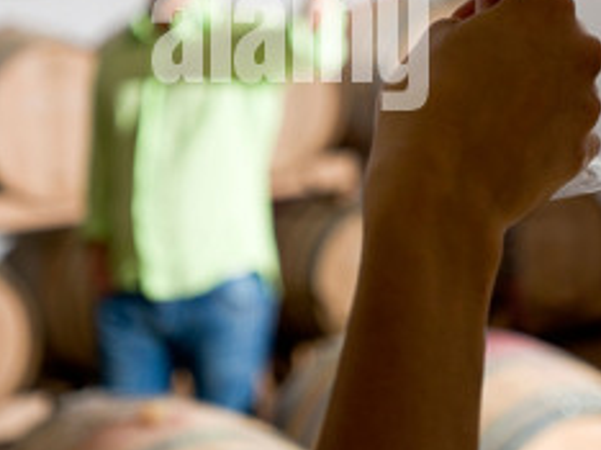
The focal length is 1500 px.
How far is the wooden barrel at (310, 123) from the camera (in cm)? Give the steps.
Endpoints: (301, 82), (282, 174)
Real span ≈ 28.0 cm
Span in pixels = √((301 - 282)² + (174 - 82)²) = 94 px
Distance from the camera = focal length · real span / span in pixels = 1500 · 28.0 / 94 = 446.8 cm
